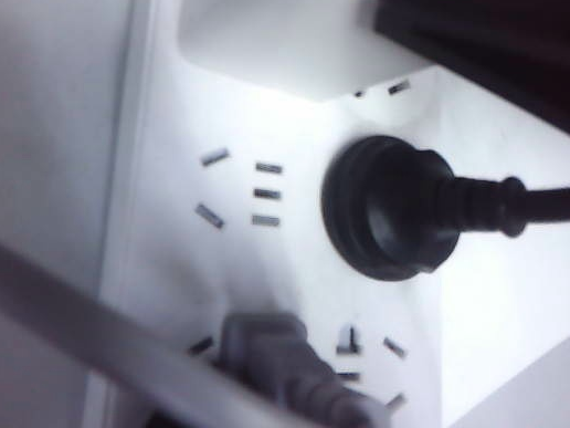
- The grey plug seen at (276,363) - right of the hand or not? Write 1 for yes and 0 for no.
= 1
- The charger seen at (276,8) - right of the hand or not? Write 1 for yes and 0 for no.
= 1
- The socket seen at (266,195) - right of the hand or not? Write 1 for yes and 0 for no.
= 1
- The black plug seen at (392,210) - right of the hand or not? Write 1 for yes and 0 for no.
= 1
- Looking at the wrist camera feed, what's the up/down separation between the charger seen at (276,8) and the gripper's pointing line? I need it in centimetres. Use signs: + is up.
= 6.1
